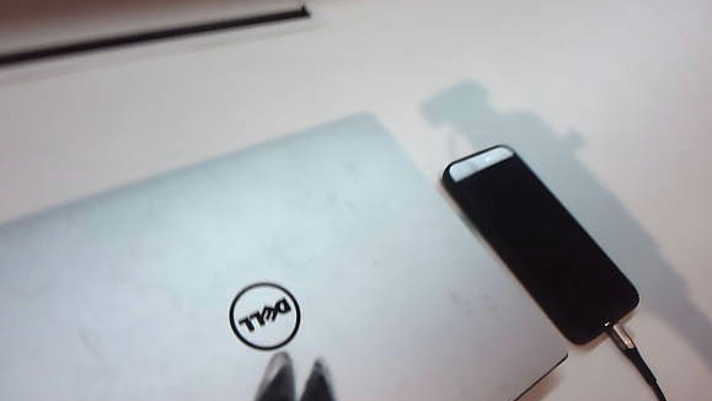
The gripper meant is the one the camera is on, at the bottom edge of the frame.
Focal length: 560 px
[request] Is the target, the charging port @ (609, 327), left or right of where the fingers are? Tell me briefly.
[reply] Right, judging by the image.
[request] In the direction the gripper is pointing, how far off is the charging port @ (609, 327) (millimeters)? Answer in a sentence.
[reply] It's 228 millimetres.
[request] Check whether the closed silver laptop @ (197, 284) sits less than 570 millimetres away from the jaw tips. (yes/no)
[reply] Yes
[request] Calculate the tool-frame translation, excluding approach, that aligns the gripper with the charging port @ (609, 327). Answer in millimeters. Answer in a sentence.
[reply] The in-plane displacement from the gripper axis to the charging port @ (609, 327) amounts to 187 millimetres to the right and 216 millimetres down.
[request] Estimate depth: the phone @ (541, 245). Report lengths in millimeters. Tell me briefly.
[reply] Depth: 416 millimetres.
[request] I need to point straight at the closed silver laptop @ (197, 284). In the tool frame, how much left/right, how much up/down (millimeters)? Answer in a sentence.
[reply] It's 82 millimetres to the left and 135 millimetres down.
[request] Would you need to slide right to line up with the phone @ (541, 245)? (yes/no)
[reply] Yes
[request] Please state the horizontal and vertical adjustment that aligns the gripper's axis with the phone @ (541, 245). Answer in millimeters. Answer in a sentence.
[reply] To line the gripper up with the phone @ (541, 245) in its own frame, it should move 146 millimetres to the right and 177 millimetres down.
